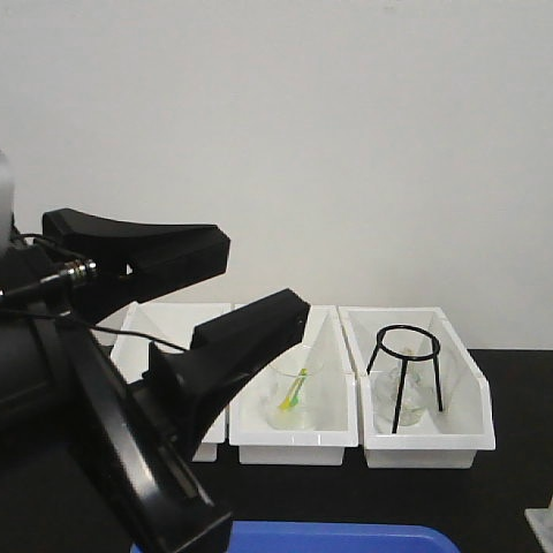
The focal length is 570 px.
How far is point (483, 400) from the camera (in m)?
0.690
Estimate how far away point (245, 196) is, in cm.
85.6
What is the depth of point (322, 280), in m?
0.907
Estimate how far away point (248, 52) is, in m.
0.772
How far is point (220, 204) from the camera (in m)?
0.861
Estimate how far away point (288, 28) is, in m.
0.759
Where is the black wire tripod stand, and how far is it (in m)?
(378, 338), 0.858 m
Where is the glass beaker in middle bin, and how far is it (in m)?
(294, 411), 0.805 m
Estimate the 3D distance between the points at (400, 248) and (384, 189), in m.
0.100
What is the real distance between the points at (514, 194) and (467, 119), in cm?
14.0
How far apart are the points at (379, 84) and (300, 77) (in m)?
0.111
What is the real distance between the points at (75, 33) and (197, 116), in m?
0.195
